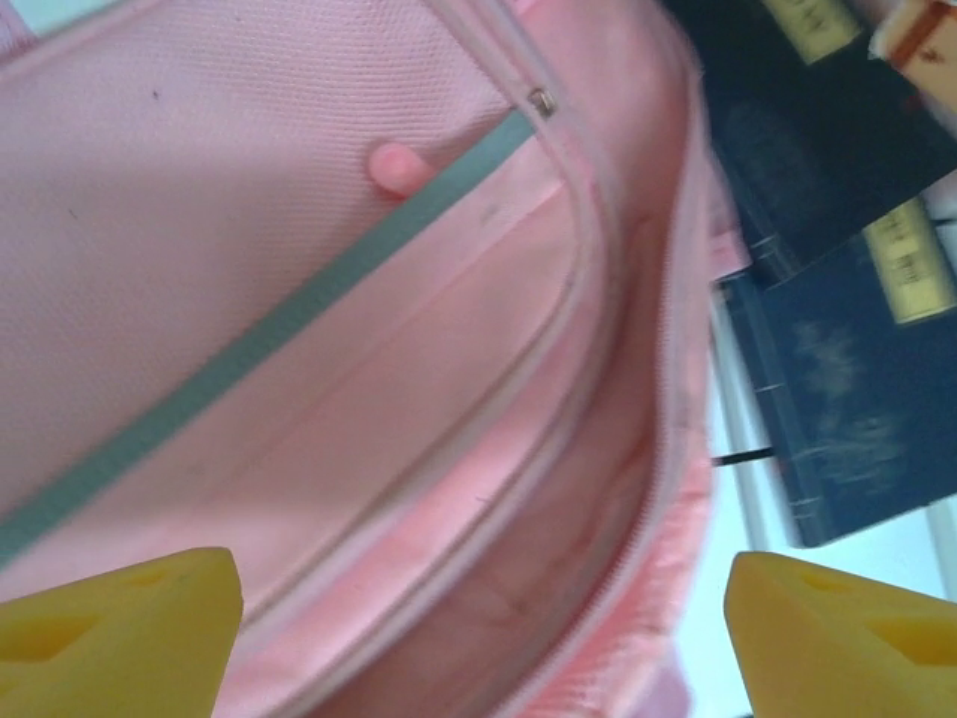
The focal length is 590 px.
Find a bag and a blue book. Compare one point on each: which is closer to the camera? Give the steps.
Bag: pixel (356, 272), depth ≈ 16.5 cm
Blue book: pixel (848, 344), depth ≈ 26.2 cm
Compare the depths: 16.5 < 26.2
Closer: bag
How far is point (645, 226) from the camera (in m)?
0.205
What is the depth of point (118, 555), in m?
0.142
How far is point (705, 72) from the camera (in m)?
0.258
